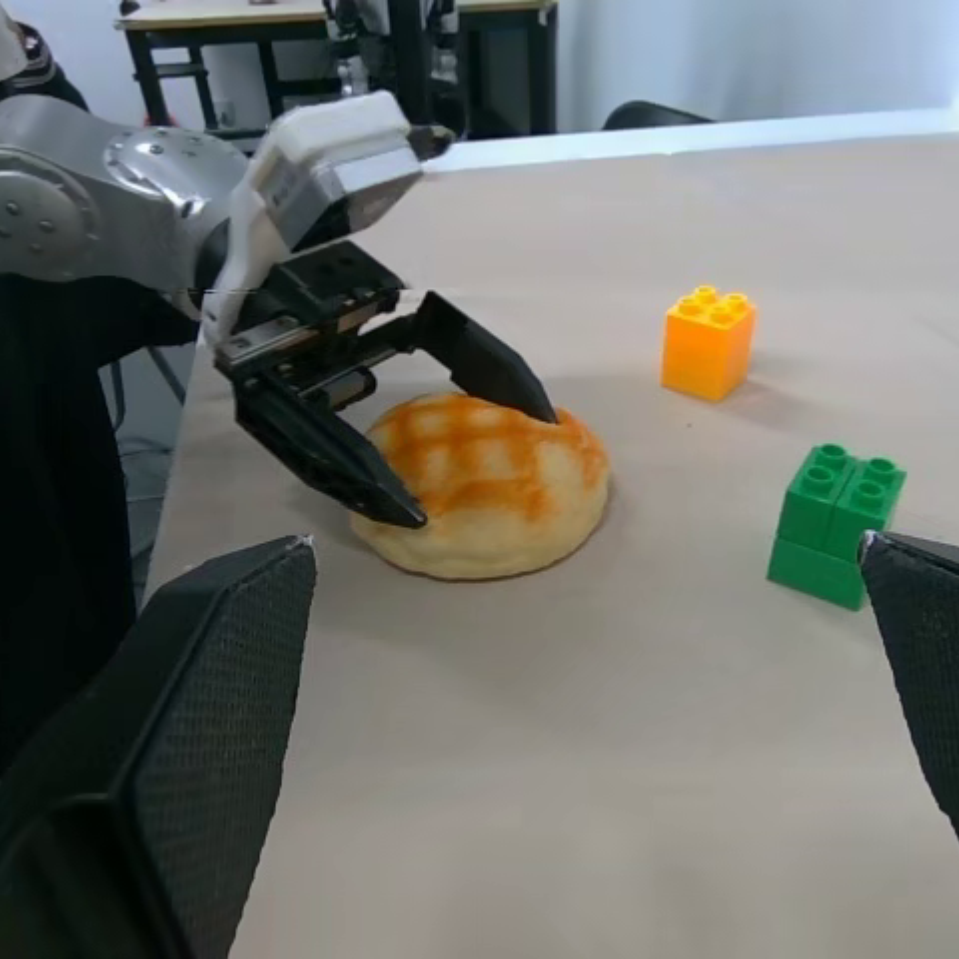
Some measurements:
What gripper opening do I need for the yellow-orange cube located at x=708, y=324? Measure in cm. Around 4.0 centimetres.
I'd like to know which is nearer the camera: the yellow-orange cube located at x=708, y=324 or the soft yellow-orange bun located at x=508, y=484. The soft yellow-orange bun.
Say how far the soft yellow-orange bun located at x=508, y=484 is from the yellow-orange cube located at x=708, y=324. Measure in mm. Around 137 millimetres.
